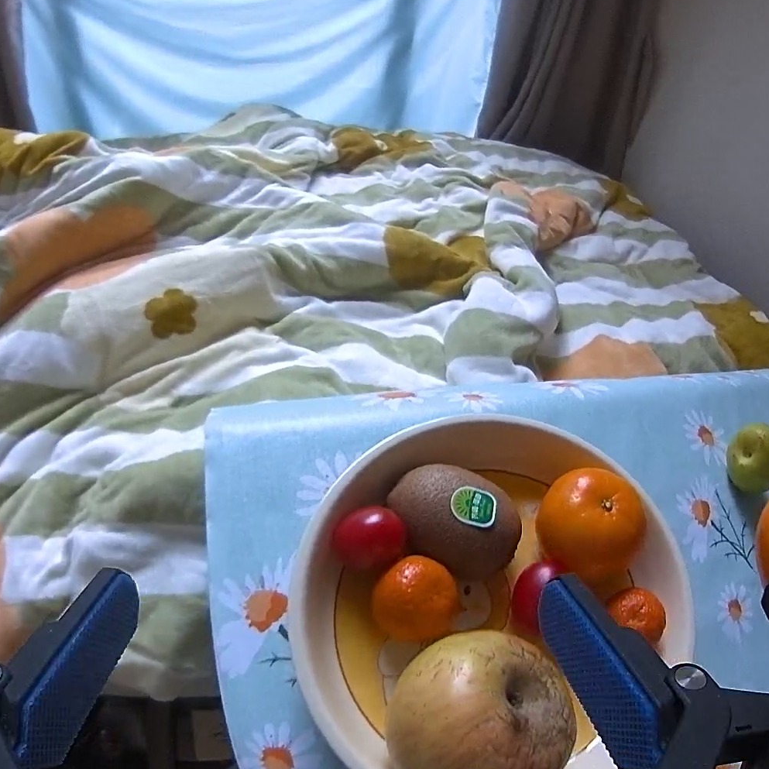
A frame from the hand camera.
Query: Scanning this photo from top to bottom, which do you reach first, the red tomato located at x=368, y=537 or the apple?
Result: the red tomato
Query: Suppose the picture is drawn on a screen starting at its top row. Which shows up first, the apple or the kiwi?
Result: the kiwi
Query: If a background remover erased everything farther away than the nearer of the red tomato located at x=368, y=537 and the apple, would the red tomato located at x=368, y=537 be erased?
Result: yes
